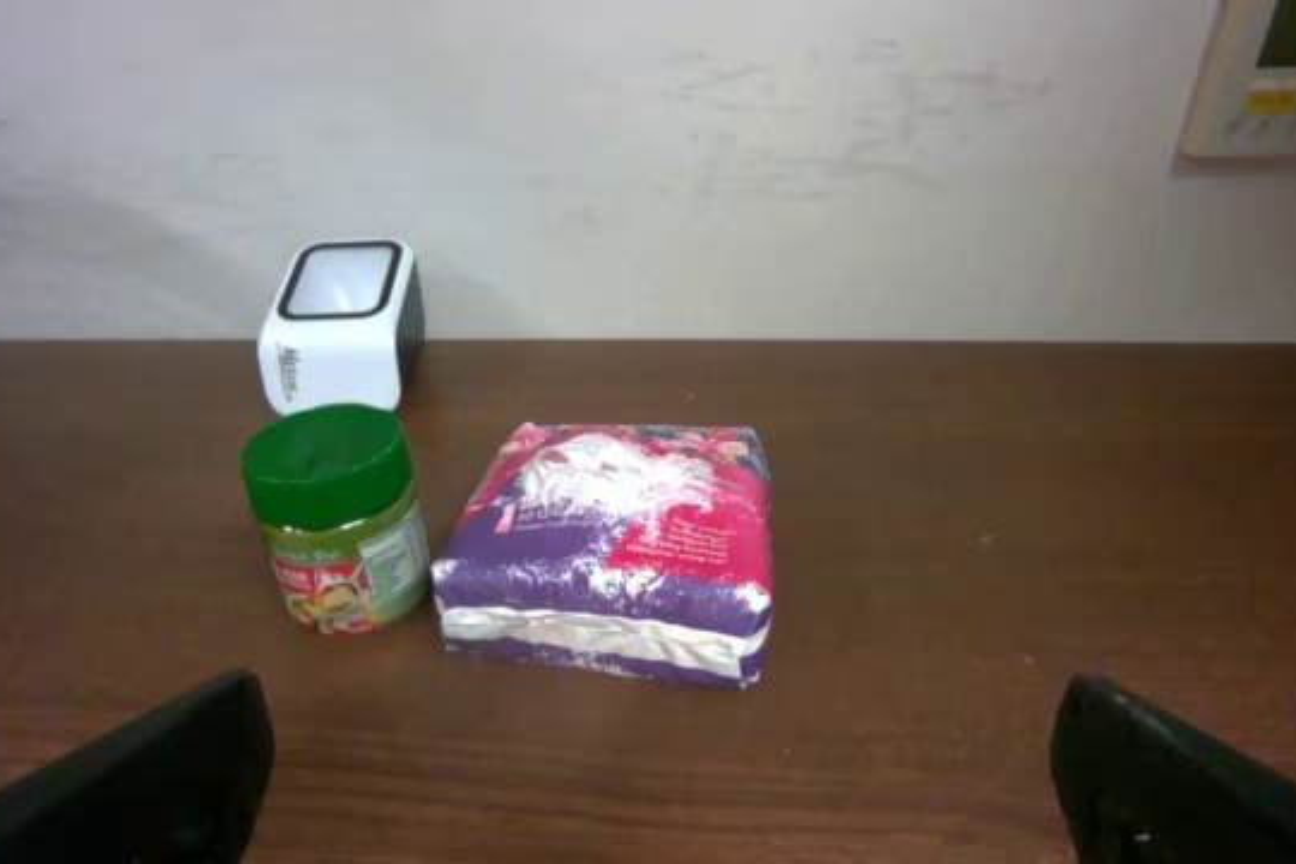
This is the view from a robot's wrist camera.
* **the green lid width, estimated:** 2.4 inches
